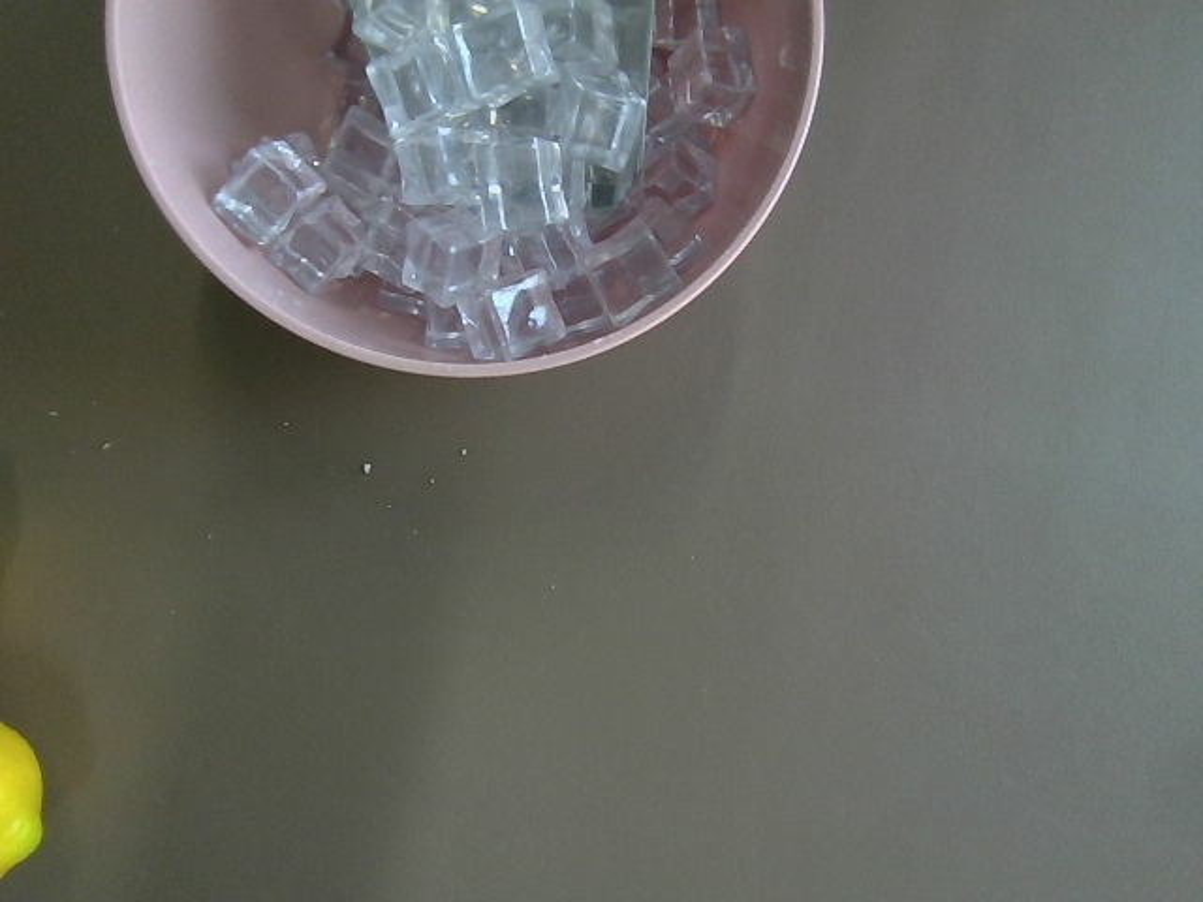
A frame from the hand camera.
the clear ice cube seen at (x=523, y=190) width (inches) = 0.9
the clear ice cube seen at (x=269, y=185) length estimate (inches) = 1.2
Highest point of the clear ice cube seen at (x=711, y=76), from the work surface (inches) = 2.2
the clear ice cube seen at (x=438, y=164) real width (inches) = 0.9
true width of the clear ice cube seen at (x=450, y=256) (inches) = 1.1
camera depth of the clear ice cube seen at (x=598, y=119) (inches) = 9.7
